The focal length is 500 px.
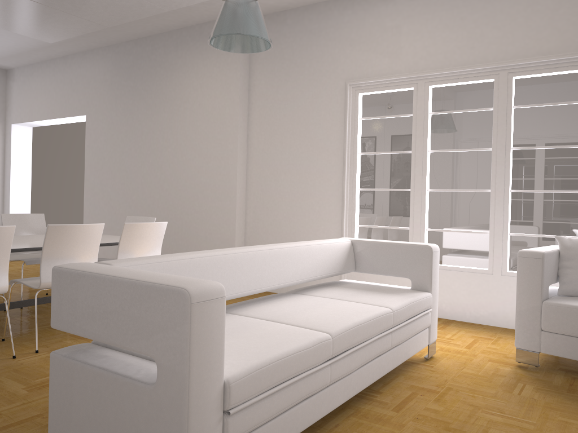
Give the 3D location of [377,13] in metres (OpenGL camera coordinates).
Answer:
(0.97, 2.11, -5.48)

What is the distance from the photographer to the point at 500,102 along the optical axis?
4.77 meters

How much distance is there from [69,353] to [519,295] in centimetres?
300

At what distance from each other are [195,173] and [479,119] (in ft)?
12.0

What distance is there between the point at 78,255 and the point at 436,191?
3437 millimetres

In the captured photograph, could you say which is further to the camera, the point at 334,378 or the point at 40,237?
the point at 40,237

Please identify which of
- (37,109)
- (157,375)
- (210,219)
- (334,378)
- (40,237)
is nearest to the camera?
(157,375)

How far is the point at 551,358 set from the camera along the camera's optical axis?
3.81m

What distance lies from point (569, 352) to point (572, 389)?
0.29 meters

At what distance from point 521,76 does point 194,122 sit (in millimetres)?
4033

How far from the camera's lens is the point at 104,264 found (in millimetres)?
2117

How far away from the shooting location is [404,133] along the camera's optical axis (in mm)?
5352

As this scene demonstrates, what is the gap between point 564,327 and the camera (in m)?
3.38

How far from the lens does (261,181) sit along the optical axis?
6357 mm

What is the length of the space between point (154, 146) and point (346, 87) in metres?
3.05

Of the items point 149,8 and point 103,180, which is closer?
point 149,8

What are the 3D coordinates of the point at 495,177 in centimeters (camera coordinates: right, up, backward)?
(198, 28, -479)

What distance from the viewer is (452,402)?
2904mm

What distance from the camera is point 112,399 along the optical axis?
71.7 inches

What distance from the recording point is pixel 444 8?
16.7 feet

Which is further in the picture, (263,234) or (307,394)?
(263,234)

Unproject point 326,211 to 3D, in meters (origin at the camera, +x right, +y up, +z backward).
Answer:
(0.44, -0.07, -5.82)

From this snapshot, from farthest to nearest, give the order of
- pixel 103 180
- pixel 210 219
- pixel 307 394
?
1. pixel 103 180
2. pixel 210 219
3. pixel 307 394
